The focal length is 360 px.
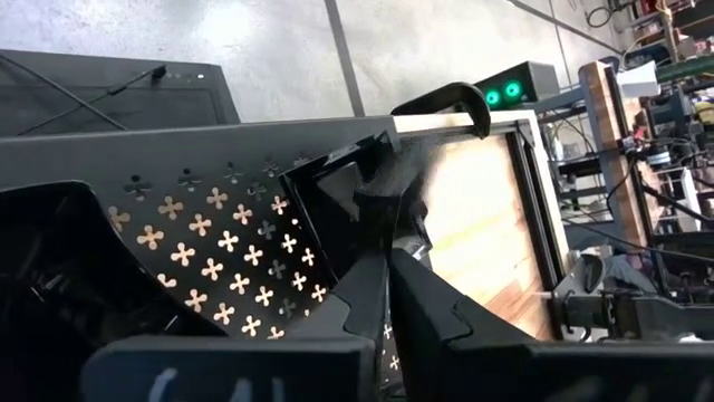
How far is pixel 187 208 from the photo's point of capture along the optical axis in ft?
0.403

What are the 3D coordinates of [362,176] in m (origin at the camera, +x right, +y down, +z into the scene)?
(0.001, -0.013, 0.170)

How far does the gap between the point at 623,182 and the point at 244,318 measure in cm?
169.3

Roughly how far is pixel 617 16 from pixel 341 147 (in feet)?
23.621

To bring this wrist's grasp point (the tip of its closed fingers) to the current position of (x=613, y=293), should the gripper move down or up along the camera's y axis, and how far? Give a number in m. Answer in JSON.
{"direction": "down", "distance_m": 0.138}

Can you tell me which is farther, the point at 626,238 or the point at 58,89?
the point at 626,238

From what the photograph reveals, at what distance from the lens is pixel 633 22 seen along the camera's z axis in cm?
527.3

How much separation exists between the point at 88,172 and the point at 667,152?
1.923 m

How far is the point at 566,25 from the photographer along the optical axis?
4321 mm

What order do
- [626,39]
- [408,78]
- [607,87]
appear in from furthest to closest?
[626,39], [408,78], [607,87]

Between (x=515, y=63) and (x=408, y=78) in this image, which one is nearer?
(x=408, y=78)

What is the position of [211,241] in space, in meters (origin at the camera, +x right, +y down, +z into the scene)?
(-0.052, 0.013, 0.127)

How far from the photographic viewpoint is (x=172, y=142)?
0.400 feet

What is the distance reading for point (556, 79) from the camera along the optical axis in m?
2.197

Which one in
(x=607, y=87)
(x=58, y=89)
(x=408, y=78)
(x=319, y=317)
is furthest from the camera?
(x=408, y=78)

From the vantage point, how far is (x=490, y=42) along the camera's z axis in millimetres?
2903

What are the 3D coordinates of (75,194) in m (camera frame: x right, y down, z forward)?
(-0.081, -0.003, 0.101)

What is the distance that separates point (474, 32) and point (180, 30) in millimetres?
2255

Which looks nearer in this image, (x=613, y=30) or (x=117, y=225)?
(x=117, y=225)

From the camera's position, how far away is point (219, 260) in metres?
0.128

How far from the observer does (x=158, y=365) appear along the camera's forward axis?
0.034 meters

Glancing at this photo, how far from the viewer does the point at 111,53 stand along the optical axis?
3.360 feet

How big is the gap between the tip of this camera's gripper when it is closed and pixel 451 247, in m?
0.409

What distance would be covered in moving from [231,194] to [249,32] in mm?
1439

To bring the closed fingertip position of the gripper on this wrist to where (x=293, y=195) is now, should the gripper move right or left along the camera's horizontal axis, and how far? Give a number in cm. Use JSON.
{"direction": "left", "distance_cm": 3.7}

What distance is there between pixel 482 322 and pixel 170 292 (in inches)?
3.85

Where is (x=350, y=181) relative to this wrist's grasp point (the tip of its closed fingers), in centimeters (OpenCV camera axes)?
(-1.4, -2.9, 5.6)
